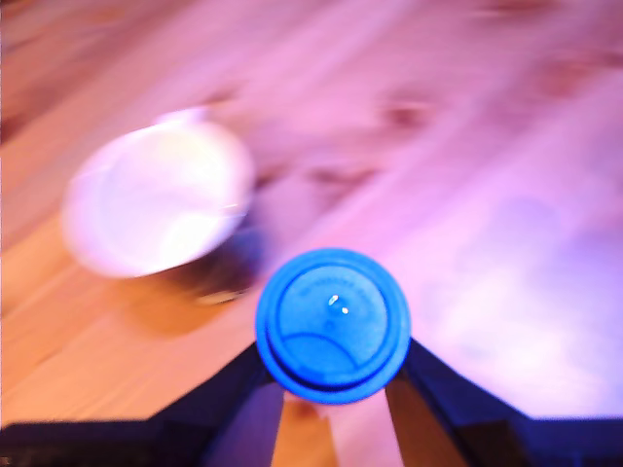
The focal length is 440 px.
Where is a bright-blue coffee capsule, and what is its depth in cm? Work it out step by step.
Position in the image: (334, 320)
Edges: (333, 248), (333, 403)
Size in the image = 403 - 248 = 155 px
True size: about 3.4 cm
Depth = focal length * true size / size in the image = 440 * 3.4 / 155 = 9.7 cm
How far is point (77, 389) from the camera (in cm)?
26.1
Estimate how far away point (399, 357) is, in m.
0.095
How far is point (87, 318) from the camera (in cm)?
27.8
